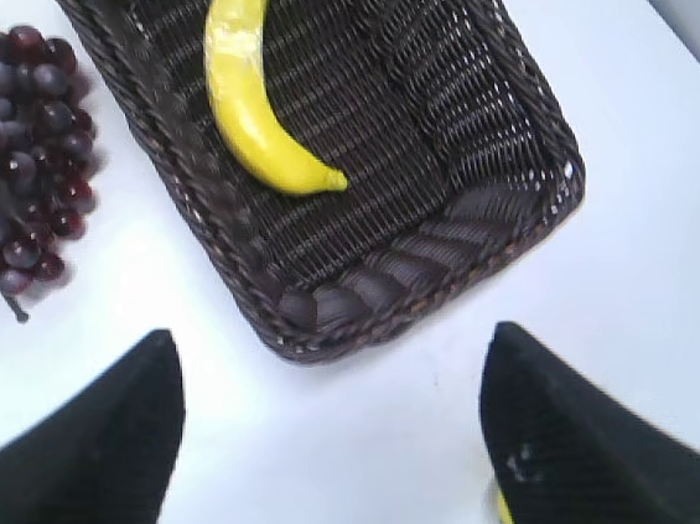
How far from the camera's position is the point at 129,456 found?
9.3cm

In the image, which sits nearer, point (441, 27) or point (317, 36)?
point (441, 27)

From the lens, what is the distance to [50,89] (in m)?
0.337

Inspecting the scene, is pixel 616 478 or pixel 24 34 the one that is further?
pixel 24 34

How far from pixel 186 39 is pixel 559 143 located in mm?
236

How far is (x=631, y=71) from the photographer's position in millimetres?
401

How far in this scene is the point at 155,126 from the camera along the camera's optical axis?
0.959ft

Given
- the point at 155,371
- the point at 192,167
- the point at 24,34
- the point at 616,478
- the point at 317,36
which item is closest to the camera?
the point at 616,478

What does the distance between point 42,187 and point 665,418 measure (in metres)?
0.407

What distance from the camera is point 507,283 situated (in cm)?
38.6

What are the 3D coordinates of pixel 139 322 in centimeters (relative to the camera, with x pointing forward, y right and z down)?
(36.6, -12.7, 3.6)

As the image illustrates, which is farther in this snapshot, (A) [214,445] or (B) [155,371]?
(A) [214,445]

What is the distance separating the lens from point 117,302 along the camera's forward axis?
0.368m

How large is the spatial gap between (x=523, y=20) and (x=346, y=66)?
12.0 centimetres

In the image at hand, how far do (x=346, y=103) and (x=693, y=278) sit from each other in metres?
0.251

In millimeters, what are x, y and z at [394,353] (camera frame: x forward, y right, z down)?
(376, 27, 56)

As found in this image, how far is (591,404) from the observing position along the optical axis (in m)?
0.090

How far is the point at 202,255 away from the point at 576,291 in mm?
236

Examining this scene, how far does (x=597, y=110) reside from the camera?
39.6cm

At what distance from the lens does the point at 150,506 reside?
103 millimetres

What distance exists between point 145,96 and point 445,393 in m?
0.241

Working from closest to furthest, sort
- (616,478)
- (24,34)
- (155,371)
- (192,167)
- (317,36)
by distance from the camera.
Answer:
1. (616,478)
2. (155,371)
3. (192,167)
4. (24,34)
5. (317,36)

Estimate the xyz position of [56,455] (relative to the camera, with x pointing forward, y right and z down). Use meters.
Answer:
(0.077, -0.037, 0.024)
